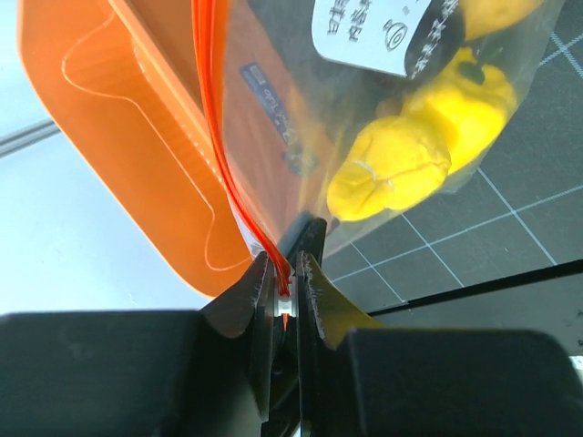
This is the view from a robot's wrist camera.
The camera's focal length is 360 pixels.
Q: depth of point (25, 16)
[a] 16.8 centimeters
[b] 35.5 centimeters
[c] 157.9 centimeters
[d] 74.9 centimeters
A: b
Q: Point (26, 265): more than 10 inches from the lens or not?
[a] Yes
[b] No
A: a
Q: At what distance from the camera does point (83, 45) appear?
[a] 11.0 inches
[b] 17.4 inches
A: b
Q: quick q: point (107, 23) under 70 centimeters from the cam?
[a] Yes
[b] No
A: a
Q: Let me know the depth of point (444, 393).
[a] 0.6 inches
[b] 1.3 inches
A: b
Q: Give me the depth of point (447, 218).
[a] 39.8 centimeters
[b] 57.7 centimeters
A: a
